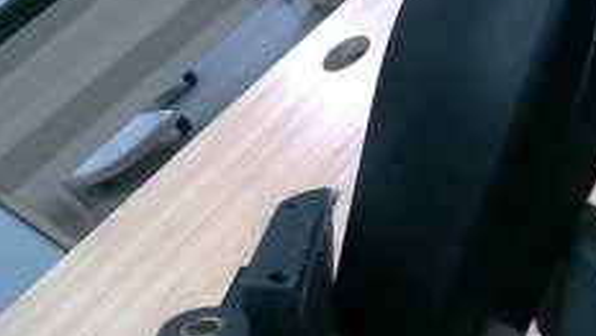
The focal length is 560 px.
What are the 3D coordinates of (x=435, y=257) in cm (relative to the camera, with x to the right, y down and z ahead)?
(1.9, 1.3, 7.6)

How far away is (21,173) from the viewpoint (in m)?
1.42

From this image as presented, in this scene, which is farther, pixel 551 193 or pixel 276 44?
pixel 276 44

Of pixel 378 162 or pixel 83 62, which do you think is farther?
pixel 83 62

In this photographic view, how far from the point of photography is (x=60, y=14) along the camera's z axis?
4.558 ft

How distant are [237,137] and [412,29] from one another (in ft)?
1.44

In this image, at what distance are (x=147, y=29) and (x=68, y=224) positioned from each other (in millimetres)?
563

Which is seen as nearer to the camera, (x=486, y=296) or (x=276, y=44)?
(x=486, y=296)

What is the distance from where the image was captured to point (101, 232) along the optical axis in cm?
53.4

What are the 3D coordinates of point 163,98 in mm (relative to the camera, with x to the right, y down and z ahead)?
(-510, -264, 2274)

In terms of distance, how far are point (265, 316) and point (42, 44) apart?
57.37 inches

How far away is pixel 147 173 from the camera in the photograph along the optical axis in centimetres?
194.5

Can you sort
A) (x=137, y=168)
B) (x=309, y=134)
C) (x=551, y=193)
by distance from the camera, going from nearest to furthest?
(x=551, y=193), (x=309, y=134), (x=137, y=168)

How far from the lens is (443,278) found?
0.07 m

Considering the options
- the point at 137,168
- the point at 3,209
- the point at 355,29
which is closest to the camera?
the point at 355,29

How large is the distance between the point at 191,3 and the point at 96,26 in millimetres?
248

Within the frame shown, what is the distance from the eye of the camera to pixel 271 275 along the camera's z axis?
0.08m

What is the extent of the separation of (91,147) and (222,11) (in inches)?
19.65

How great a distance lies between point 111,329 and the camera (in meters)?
0.42

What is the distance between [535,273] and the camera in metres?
0.08

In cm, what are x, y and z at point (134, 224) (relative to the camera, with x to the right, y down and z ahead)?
(-14.1, 5.0, 51.1)

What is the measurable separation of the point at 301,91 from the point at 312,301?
0.44m

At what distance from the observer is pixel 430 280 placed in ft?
0.25
